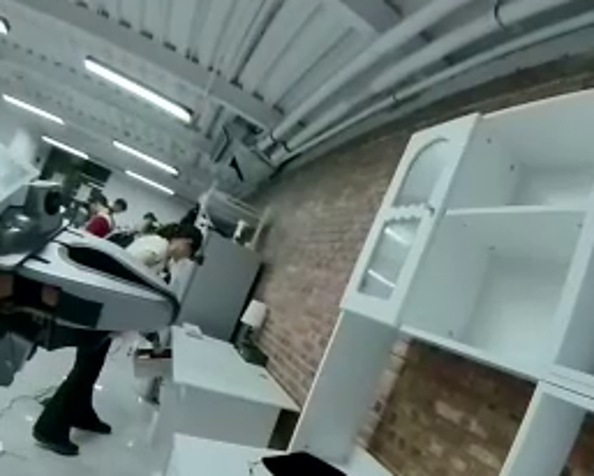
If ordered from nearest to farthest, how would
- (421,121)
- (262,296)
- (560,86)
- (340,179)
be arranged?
(560,86) → (421,121) → (340,179) → (262,296)

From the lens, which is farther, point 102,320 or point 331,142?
point 331,142

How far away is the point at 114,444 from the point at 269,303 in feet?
4.751

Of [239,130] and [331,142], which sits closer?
[331,142]

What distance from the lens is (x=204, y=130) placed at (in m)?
4.976

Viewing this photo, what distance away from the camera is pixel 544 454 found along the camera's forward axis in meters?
0.429

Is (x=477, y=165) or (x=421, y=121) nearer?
(x=477, y=165)

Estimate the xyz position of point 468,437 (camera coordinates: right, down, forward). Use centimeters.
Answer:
(46.4, 54.8, 77.9)

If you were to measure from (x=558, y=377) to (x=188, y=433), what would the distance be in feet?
4.930

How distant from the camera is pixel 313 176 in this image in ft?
10.303

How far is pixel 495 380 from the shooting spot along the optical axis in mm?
797

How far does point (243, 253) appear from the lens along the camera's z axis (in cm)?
310.4

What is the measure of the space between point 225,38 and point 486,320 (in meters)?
2.982

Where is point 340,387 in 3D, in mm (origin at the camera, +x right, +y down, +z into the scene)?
(132, 487, 1075)

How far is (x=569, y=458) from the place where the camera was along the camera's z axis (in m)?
0.513

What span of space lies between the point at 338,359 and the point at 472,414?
1.507 feet

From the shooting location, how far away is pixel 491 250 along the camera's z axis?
0.915m

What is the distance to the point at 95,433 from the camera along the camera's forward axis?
195.3cm

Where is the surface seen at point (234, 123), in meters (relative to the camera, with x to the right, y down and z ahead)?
(-0.725, -1.306, 4.175)

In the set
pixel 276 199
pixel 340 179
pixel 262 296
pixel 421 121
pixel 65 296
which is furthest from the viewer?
pixel 276 199

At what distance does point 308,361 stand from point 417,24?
169.8 cm

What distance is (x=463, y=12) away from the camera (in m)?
1.448

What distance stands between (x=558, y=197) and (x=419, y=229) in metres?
0.424
